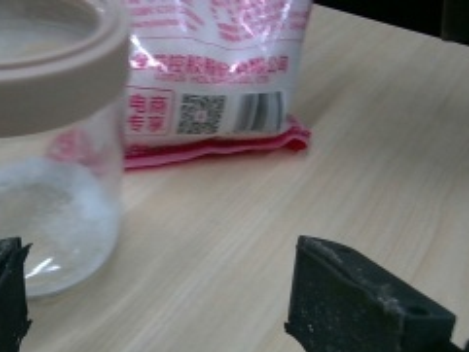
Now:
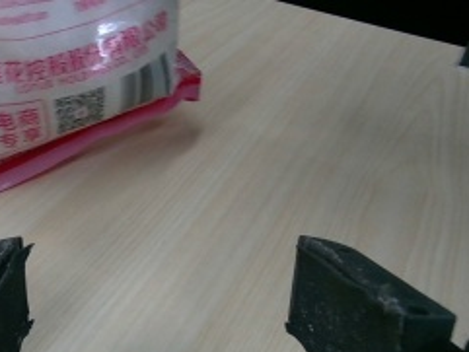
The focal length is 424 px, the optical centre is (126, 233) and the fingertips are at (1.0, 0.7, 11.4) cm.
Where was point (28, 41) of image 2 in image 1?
[177, 40]
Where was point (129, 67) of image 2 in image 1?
[250, 88]
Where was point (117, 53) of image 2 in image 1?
[243, 73]
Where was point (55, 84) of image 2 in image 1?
[187, 80]
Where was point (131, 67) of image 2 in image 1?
[252, 89]
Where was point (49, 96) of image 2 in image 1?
[180, 89]
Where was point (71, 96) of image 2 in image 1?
[197, 95]
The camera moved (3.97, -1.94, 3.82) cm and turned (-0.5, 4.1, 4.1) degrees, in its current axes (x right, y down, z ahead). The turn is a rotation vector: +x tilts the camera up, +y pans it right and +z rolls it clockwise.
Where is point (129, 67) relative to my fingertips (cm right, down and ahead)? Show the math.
Same point in image 1: (250, 88)
Lens distortion: small
Without the rotation = (250, 88) rotated by (0.5, -4.1, -4.1) degrees = (207, 79)
Parallax in x = 207 - 129 = 78 px
Pixels from centre = 207 - 126 = 81 px
Depth = (focal length * move right - pixels from centre * move ahead) / parallax = (424 * 3.97 - 81 * 3.82) / 78 = (1683.28 - 309.42) / 78 = 1373.86 / 78 = 17.6 cm
Right of the camera = (x - centre x) * depth / focal length = (129 - 126) * 17.6 / 424 = 0.1 cm
Down from the camera = (y - centre y) * depth / focal length = (67 - 233) * 17.6 / 424 = -6.9 cm
From the fingertips = (right, down, depth) - fingertips = (0.1, -6.9, 17.6) - (1.0, 0.7, 11.4) = (-0.9, -7.6, 6.2) cm
Between the fingers? no
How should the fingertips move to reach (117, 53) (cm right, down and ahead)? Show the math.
Same point in image 1: (243, 73)
Lens distortion: small
Without the rotation = (243, 73) rotated by (0.5, -4.1, -4.1) degrees = (200, 65)
Parallax in x = 200 - 117 = 83 px
Pixels from centre = 200 - 126 = 74 px
Depth = (focal length * move right - pixels from centre * move ahead) / parallax = (424 * 3.97 - 74 * 3.82) / 83 = (1683.28 - 282.68) / 83 = 1400.6 / 83 = 16.9 cm
Right of the camera = (x - centre x) * depth / focal length = (117 - 126) * 16.9 / 424 = -0.4 cm
Down from the camera = (y - centre y) * depth / focal length = (53 - 233) * 16.9 / 424 = -7.2 cm
From the fingertips = (right, down, depth) - fingertips = (-0.4, -7.2, 16.9) - (1.0, 0.7, 11.4) = (-1.4, -7.9, 5.5) cm
Between the fingers? no
